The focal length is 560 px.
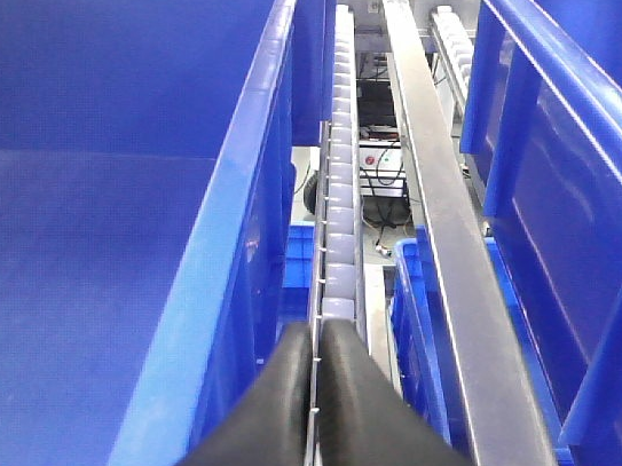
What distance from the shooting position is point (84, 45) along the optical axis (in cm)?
45.1

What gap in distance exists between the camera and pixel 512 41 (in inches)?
13.78

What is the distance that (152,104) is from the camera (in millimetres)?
478

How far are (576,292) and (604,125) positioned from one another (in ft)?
0.351

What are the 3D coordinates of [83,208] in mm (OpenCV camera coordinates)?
(-180, -19, 451)

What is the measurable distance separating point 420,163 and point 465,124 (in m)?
0.069

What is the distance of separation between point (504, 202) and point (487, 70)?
0.104 meters

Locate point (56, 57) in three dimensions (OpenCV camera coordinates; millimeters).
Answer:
(-205, -141, 458)

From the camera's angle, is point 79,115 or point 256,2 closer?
point 256,2

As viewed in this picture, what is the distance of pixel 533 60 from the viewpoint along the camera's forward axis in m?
0.300

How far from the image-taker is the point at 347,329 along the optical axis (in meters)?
0.110

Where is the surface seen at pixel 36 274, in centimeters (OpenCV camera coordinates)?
(-18.9, 2.8, 39.5)

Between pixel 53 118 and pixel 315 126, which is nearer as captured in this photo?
pixel 53 118

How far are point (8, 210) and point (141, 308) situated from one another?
0.539 ft

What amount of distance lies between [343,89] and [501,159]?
32.5cm

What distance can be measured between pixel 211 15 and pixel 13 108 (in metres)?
0.194

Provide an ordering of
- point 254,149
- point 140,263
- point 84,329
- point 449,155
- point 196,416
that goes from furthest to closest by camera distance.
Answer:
point 449,155 → point 140,263 → point 84,329 → point 254,149 → point 196,416

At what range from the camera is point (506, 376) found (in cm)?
28.0

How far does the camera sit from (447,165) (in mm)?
450

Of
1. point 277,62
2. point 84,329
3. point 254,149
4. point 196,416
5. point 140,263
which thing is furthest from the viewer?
point 140,263

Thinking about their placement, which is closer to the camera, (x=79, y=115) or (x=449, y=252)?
(x=449, y=252)

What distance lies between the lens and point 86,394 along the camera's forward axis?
0.318 metres

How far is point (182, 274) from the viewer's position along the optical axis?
0.537 feet
